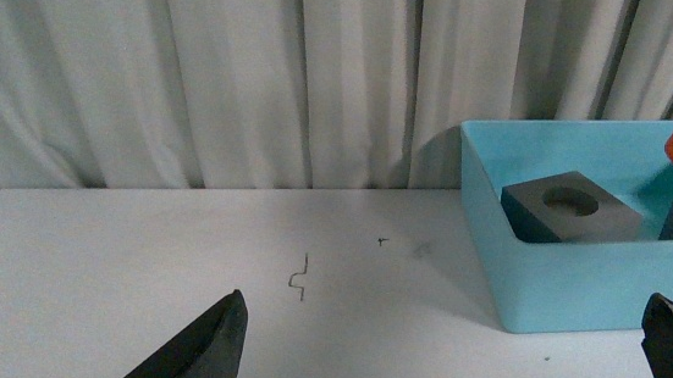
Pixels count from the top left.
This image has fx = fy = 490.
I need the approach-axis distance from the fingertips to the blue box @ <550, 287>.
About 217 mm
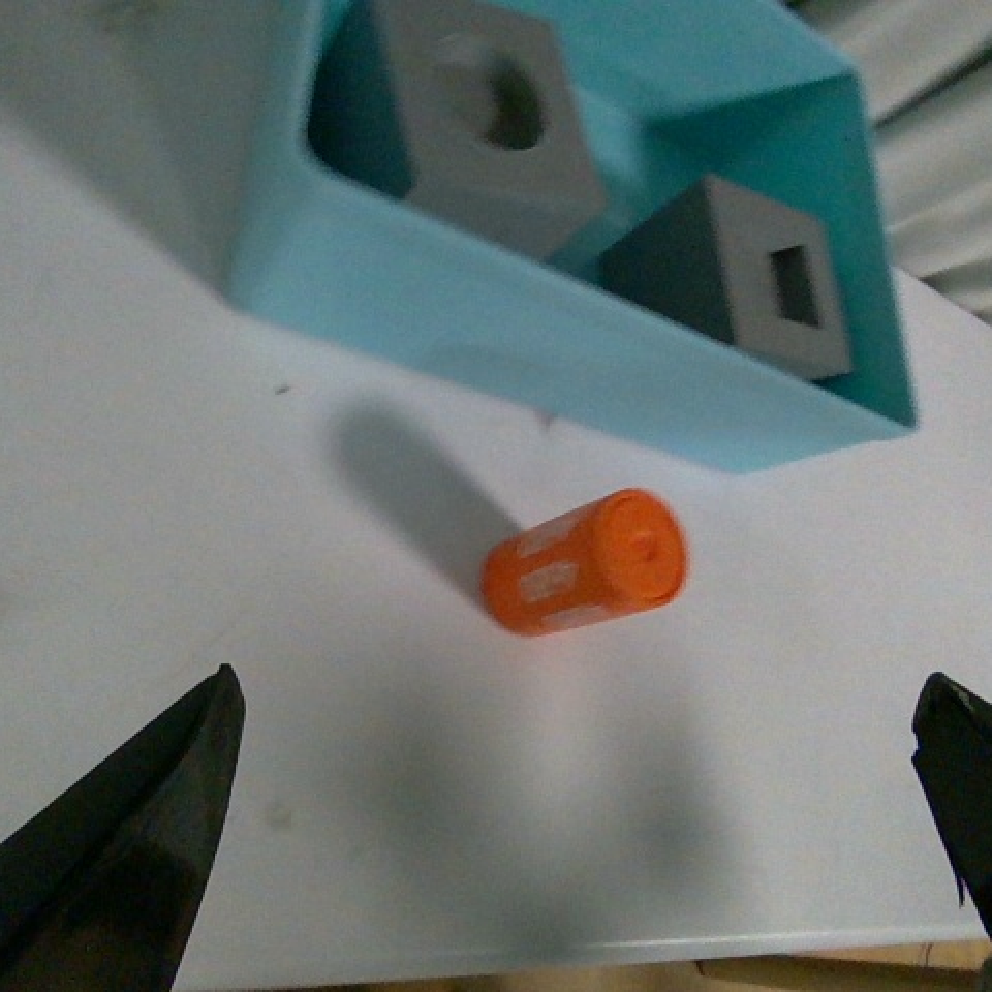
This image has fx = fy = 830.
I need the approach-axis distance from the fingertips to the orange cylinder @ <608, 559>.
About 165 mm
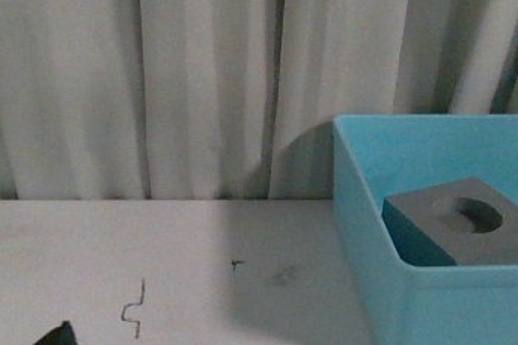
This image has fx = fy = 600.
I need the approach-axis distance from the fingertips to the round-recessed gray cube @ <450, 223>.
About 313 mm
